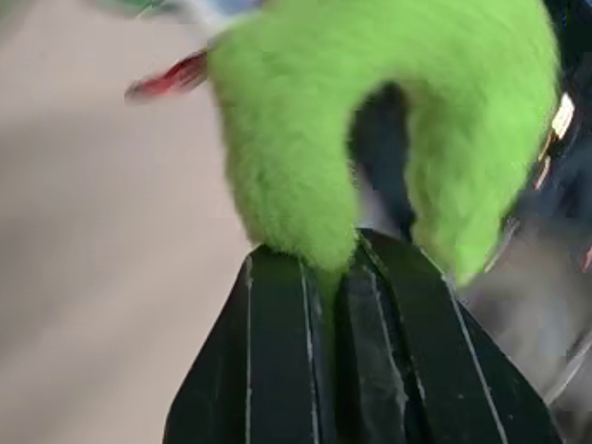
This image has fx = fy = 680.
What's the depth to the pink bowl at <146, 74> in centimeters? I can't tell, because I don't see any pink bowl.
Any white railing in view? no
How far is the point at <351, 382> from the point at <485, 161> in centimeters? about 3.9 centimeters
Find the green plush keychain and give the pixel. <390, 9>
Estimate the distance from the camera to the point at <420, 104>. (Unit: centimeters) about 9.2 centimeters
